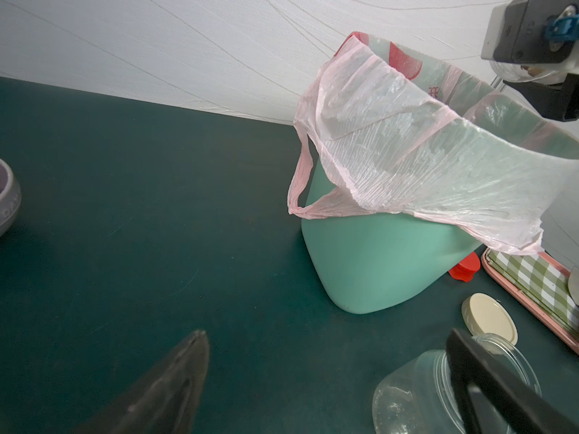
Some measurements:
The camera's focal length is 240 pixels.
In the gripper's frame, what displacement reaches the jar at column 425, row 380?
Shift 8.1 centimetres to the right, 11.9 centimetres down and 5.6 centimetres forward.
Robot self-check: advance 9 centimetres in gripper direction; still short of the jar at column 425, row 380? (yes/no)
No.
